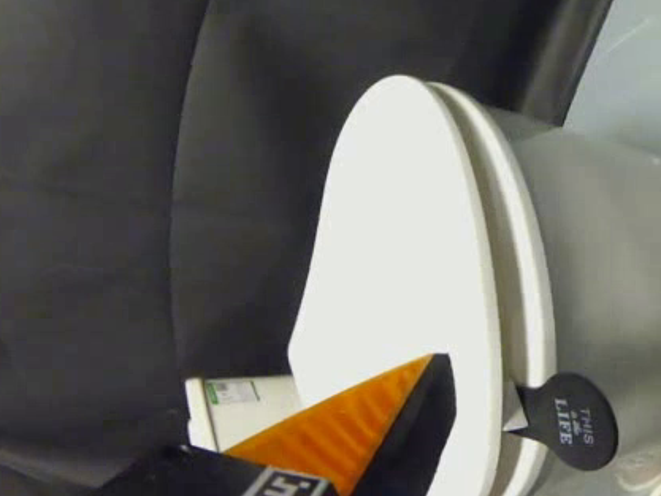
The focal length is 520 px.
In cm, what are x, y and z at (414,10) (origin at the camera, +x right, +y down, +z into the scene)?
(9.8, -38.3, 66.5)

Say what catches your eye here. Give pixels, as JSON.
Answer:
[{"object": "toilet lid", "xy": [393, 255]}]

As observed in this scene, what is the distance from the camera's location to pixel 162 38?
2.088 feet

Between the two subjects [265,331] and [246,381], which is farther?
[265,331]

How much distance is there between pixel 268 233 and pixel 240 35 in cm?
35.8

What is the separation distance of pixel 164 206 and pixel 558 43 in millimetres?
709

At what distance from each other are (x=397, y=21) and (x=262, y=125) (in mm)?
259

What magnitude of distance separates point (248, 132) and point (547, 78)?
0.50 metres

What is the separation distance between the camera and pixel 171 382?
1.05m

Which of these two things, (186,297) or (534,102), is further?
(186,297)

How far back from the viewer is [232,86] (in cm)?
69.9

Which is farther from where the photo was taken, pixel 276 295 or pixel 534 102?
pixel 276 295

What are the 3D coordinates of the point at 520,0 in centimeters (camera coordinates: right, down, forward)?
(26.7, -43.6, 67.4)

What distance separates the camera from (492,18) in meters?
0.69

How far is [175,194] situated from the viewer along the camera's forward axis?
2.584 ft

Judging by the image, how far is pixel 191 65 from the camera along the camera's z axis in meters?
0.67

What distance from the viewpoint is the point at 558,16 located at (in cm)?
69.9

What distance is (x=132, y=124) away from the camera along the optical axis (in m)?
0.70
